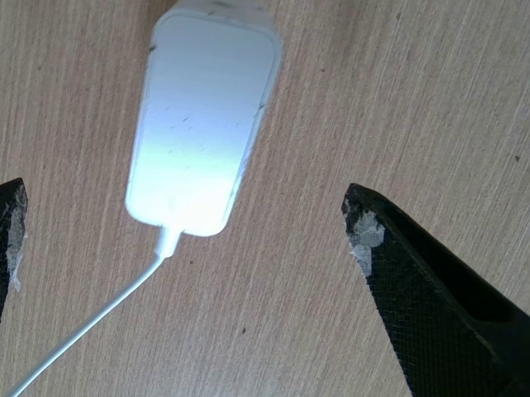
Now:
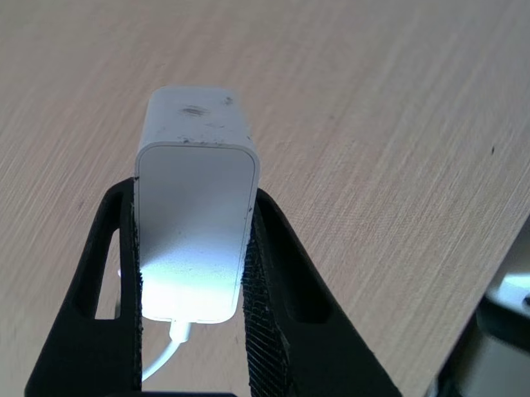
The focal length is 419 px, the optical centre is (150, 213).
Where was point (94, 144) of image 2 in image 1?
[56, 304]
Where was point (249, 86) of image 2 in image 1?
[303, 137]
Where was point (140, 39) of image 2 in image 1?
[64, 89]
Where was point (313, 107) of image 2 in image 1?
[432, 152]
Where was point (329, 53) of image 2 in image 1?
[444, 34]
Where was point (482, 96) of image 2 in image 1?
out of view
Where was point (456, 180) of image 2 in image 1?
out of view
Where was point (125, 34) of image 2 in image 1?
[33, 84]
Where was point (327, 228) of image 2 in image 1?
hidden
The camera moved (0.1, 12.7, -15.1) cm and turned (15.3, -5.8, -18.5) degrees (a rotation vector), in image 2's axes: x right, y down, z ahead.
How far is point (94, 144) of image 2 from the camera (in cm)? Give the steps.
Same point in image 1: (56, 304)
Lens distortion: small
Corrected for the turn = (56, 304) rotated by (-15.3, 5.8, 18.5) degrees = (49, 394)
Parallax in y = 394 − 144 = 250 px
Pixels from centre = 394 − 213 = 181 px
Depth = (focal length × move down − pixels from centre × move ahead) / parallax = (419 × 12.7 − 181 × (-15.1)) / 250 = (5321.3 − (-2733.1)) / 250 = 8054.4 / 250 = 32.2 cm
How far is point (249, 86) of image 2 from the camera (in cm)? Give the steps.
Same point in image 1: (303, 137)
Lens distortion: small
Corrected for the turn = (303, 137) rotated by (-15.3, 5.8, 18.5) degrees = (352, 309)
Parallax in y = 309 − 86 = 223 px
Pixels from centre = 309 − 213 = 96 px
Depth = (focal length × move down − pixels from centre × move ahead) / parallax = (419 × 12.7 − 96 × (-15.1)) / 223 = (5321.3 − (-1449.6)) / 223 = 6770.9 / 223 = 30.4 cm
